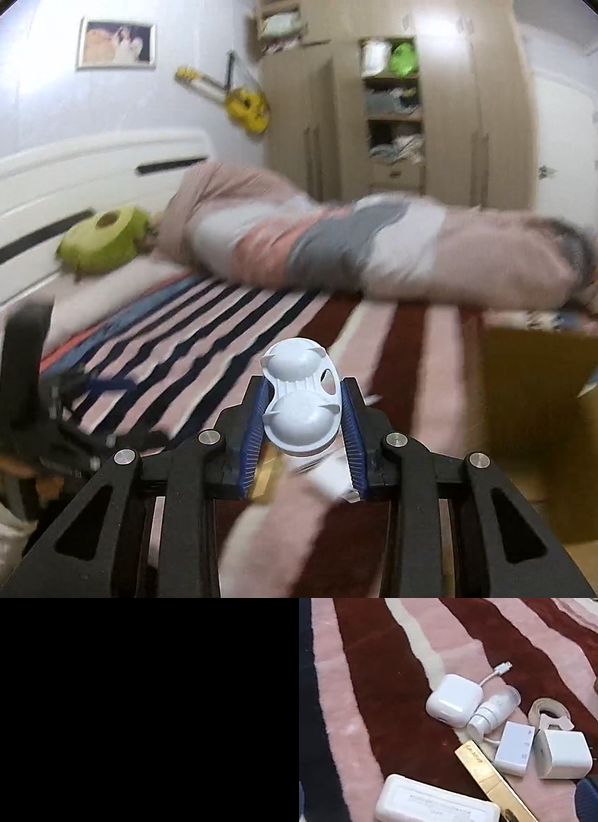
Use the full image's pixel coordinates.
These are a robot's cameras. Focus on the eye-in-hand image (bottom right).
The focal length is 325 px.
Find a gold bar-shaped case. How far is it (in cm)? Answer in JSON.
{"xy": [496, 782], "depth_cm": 24.2}
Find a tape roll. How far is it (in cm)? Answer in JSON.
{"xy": [552, 712], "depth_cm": 31.3}
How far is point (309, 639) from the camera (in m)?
0.356
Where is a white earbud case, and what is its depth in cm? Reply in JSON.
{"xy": [451, 700], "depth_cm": 29.2}
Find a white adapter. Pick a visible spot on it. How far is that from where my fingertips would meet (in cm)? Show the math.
Where the fingertips would meet: at (439, 767), depth ≈ 13.1 cm
White adapter: at (515, 741), depth ≈ 27.2 cm
Forward = object depth - fingertip depth = 27.2 - 13.1 = 14.1 cm
Right of the fingertips ≈ 6.5 cm
Down from the fingertips ≈ 1.6 cm
Straight-line distance = √(forward² + right² + down²) = √(14.1² + 6.5² + 1.6²) = 15.6 cm
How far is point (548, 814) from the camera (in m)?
0.232
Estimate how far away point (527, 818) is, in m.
0.219
